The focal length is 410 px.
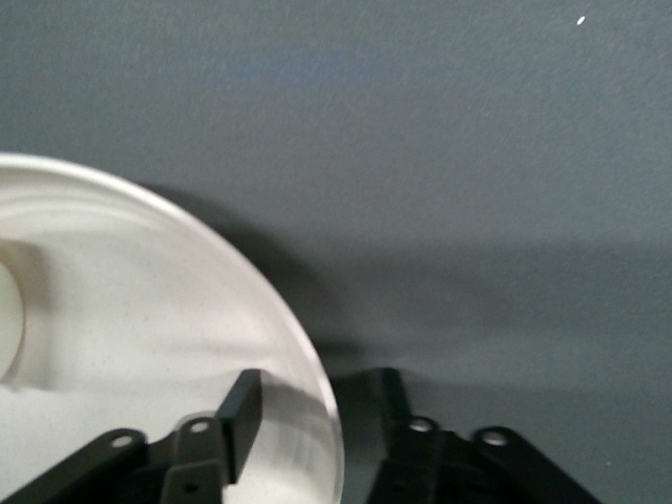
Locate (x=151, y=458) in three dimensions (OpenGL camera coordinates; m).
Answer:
(-0.051, -0.055, -0.109)

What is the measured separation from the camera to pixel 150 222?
0.135 m

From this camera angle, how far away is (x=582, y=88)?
0.129 metres

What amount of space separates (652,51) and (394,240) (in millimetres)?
99

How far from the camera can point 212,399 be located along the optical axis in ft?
0.520

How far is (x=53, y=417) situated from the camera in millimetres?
167

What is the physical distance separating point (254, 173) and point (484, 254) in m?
0.087

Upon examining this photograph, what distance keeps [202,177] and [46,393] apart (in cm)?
11.2

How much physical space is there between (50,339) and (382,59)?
0.531 feet

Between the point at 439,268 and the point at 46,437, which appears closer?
the point at 439,268

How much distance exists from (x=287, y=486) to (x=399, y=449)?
0.076 metres

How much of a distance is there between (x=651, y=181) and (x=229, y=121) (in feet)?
0.472

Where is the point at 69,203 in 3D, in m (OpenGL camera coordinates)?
(-0.091, 0.017, -0.136)

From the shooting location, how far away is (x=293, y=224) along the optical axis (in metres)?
0.146

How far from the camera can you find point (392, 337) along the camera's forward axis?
156 mm

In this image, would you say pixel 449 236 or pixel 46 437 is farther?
pixel 46 437

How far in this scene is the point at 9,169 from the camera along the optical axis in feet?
0.386

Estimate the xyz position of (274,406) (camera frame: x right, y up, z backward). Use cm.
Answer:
(-2.5, -5.9, -15.6)

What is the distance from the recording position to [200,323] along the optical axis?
0.491 feet

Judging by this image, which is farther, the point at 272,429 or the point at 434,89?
the point at 272,429

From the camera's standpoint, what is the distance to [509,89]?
131 mm
